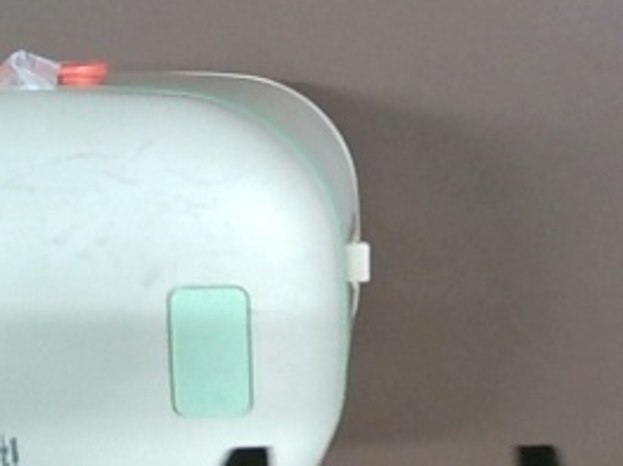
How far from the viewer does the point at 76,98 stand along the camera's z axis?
30.7 centimetres

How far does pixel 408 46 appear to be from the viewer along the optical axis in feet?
1.492

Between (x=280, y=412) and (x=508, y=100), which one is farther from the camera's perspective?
(x=508, y=100)

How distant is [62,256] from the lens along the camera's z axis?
1.001 feet

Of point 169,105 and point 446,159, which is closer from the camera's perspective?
point 169,105

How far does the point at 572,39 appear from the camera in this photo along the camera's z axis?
442 mm

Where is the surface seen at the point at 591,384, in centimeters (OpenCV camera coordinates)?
(15.1, 8.2, 48.4)

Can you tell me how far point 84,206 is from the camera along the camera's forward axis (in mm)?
301

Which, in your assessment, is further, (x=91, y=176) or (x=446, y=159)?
(x=446, y=159)

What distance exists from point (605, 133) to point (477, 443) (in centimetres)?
18.2

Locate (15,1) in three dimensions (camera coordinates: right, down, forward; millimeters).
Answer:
(-146, -117, 476)

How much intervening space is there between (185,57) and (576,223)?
21.8 centimetres

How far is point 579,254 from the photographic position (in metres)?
0.468

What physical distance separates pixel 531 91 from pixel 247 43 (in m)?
0.146

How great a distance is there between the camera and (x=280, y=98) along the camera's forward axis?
1.280 feet

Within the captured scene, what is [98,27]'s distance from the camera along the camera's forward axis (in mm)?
474

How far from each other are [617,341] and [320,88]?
20.6 cm

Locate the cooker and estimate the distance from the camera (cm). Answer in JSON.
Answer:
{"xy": [46, 296], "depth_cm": 30.9}
